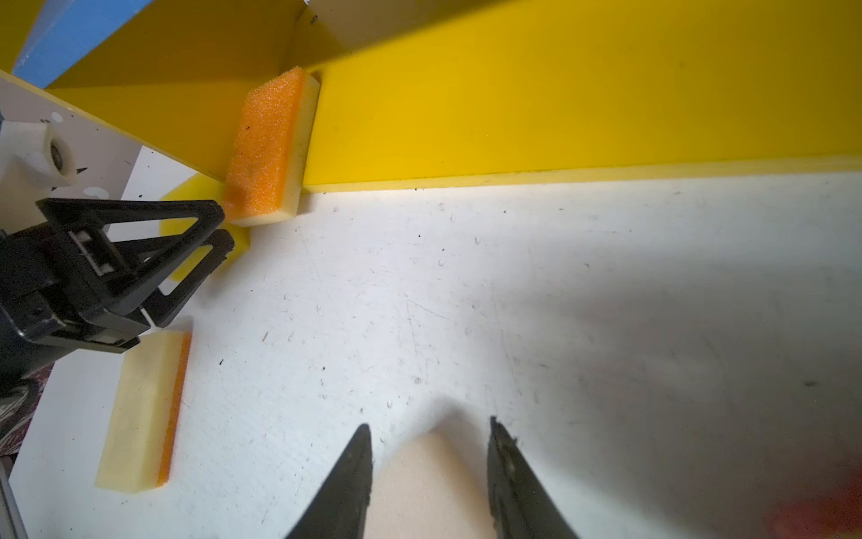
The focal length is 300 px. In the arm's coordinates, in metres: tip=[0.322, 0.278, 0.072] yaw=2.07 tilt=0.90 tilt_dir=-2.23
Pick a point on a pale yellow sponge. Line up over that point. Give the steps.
Pale yellow sponge: pixel (142, 429)
Going straight down, the gripper lands at: (484, 416)
Error right in the picture ≈ -0.283 m
Error up in the picture ≈ -0.019 m
Picture right, in the arm's axes = (cos(yaw), sin(yaw)) = (cos(2.07), sin(2.07)) = (-0.479, 0.878)
Picture up, in the arm's axes = (-sin(yaw), cos(yaw)) = (-0.878, -0.479)
Move = error right × picture right + error up × picture up = -0.283 × (-0.479, 0.878) + (-0.019) × (-0.878, -0.479) = (0.152, -0.239) m
New position = tip + move = (0.322, 0.278) + (0.152, -0.239) = (0.474, 0.039) m
Length of the move = √(0.152² + (-0.239)²) = 0.283 m
Lined up before moving (within 0.02 m)? 0.283 ≥ 0.02, so no
